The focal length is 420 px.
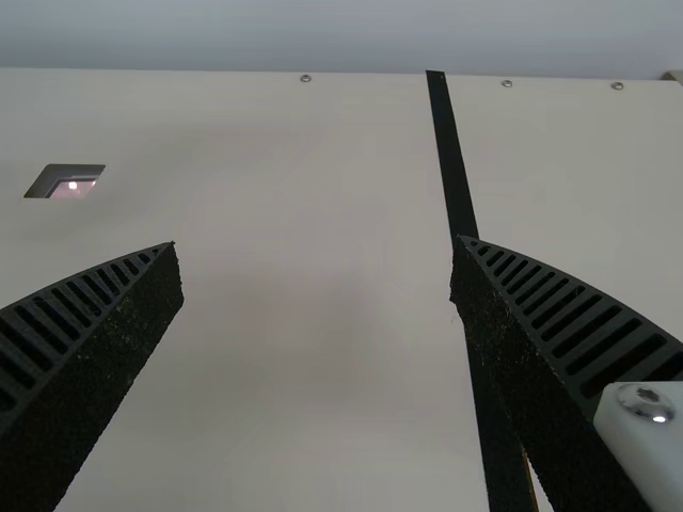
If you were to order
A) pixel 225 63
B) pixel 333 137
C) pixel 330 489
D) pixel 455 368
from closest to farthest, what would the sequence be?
pixel 330 489 < pixel 455 368 < pixel 333 137 < pixel 225 63

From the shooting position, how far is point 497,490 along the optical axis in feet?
0.816

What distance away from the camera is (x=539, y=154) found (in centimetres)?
44.7

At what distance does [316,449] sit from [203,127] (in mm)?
370

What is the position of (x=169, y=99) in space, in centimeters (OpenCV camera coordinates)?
(-21.3, -19.2, 51.2)

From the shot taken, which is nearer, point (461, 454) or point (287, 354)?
point (461, 454)

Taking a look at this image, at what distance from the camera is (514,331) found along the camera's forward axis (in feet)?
0.285

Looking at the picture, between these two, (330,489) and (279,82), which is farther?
(279,82)

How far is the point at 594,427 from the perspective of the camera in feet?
0.204

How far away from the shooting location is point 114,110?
0.496 meters

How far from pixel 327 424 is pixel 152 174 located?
1.006 feet

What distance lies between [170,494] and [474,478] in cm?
18.4

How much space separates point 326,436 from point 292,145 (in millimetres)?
304

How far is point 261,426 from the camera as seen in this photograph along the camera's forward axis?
273mm

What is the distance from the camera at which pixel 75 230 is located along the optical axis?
14.84 inches

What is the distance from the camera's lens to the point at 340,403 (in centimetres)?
28.2

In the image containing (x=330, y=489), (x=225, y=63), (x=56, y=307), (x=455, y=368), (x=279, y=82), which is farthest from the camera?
(x=225, y=63)

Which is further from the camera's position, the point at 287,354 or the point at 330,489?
the point at 287,354

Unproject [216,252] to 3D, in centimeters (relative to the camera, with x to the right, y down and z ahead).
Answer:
(-10.9, -0.3, 36.2)

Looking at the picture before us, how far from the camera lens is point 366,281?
0.344m

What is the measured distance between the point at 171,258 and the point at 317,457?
0.194 meters

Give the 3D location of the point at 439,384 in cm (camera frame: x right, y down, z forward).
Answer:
(6.7, 9.0, 29.1)

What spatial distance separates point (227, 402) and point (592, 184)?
397mm
